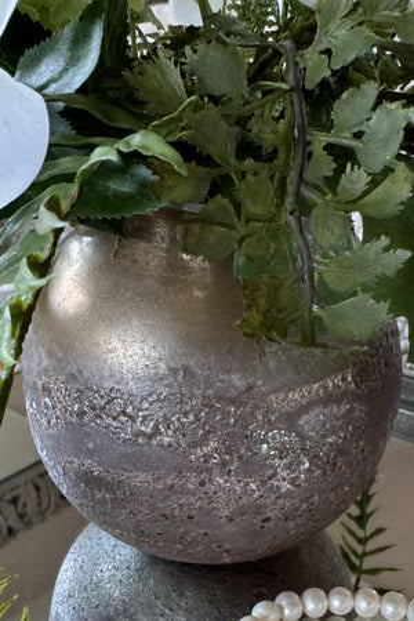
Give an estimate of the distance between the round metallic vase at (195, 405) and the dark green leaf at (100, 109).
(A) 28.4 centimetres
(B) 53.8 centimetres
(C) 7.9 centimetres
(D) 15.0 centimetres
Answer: D
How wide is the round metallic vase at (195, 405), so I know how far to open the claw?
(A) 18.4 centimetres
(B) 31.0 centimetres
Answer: A
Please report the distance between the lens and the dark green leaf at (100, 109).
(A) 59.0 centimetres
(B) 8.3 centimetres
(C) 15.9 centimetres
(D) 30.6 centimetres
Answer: A
